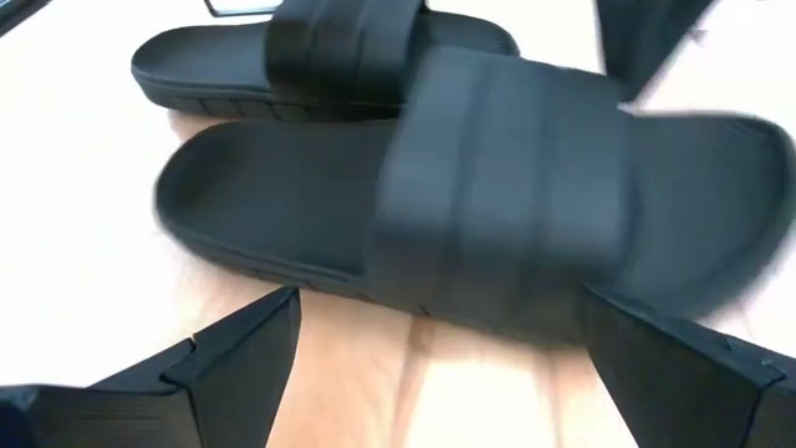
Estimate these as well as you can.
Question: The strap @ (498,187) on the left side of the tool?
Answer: No.

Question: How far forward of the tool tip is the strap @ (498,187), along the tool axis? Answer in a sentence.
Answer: The forward distance from the fingertips along the gripper's axis to the strap @ (498,187) is 2.4 centimeters.

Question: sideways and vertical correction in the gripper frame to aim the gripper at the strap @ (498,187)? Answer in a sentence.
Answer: The in-plane displacement from the gripper axis to the strap @ (498,187) amounts to 2.0 centimeters right and 2.5 centimeters up.

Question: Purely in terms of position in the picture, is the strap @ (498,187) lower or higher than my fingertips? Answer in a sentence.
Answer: The strap @ (498,187) is higher in the picture.

